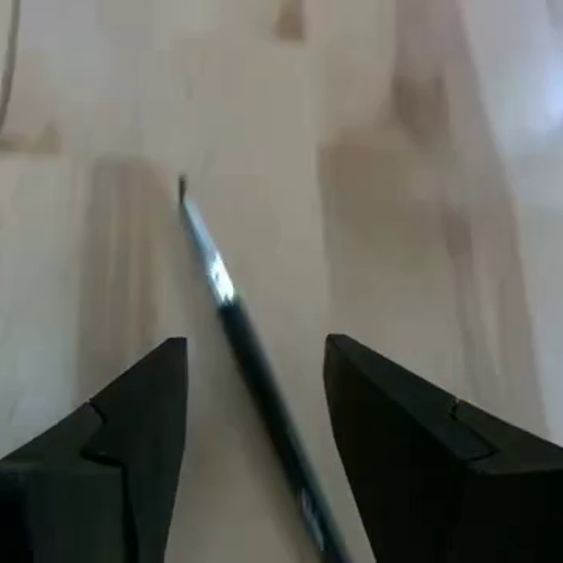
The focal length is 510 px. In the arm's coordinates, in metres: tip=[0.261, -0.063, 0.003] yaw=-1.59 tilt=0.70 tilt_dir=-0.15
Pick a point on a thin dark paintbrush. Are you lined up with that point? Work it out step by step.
Thin dark paintbrush: pixel (244, 352)
Where the gripper would land if lowered straight down: (253, 379)
Gap right in the picture ≈ -0.002 m
Gap up in the picture ≈ 0.007 m
Picture right, in the arm's axes = (cos(yaw), sin(yaw)) = (cos(-1.59), sin(-1.59)) = (-0.019, -1.000)
Picture up, in the arm's axes = (-sin(yaw), cos(yaw)) = (1.000, -0.019)
Move = gap right × picture right + gap up × picture up = -0.002 × (-0.019, -1.000) + 0.007 × (1.000, -0.019) = (0.007, 0.002) m
Target = tip + move = (0.261, -0.063) + (0.007, 0.002) = (0.268, -0.061) m
Distance to move = √(0.007² + 0.002²) = 0.007 m
Lined up (within 0.02 m)? 0.007 < 0.02, so yes
